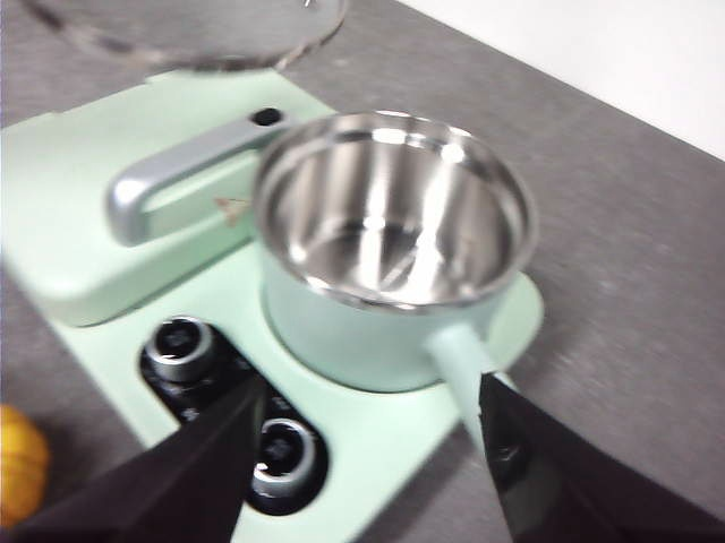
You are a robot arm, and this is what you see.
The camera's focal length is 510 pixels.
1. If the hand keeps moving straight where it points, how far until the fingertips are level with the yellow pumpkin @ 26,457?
11.4 centimetres
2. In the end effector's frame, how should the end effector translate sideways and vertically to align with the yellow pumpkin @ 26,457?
18.5 centimetres to the left, 12.0 centimetres down
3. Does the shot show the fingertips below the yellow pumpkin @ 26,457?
no
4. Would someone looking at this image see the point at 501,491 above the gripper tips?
no
